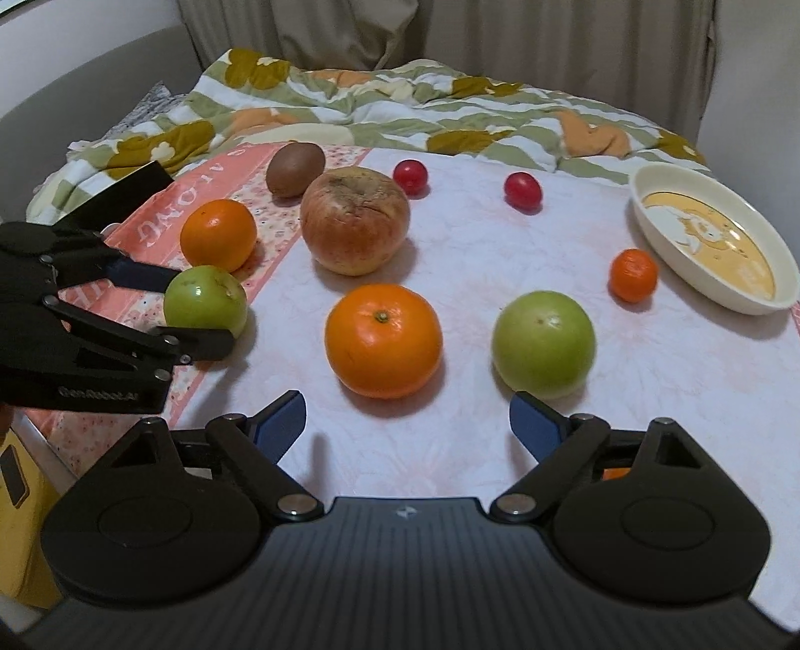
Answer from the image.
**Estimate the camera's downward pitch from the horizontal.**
~52°.

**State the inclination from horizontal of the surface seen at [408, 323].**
~21°.

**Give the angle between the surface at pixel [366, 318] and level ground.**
~16°.

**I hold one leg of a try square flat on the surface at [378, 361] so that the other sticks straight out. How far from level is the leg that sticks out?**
~44°.

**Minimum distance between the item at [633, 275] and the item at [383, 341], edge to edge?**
~131 millimeters.

